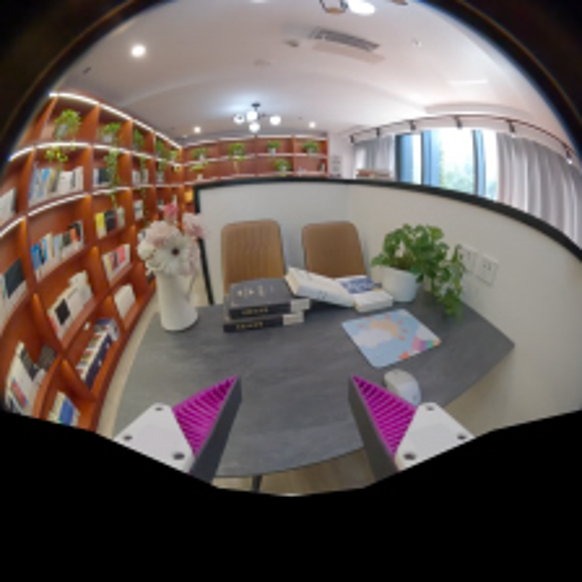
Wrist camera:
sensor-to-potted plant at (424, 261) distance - 25 in.
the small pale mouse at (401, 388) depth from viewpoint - 15 in.
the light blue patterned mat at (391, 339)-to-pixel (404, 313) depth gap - 4 in.
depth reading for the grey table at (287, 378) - 19 in.
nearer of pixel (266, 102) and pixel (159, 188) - Pixel (266, 102).
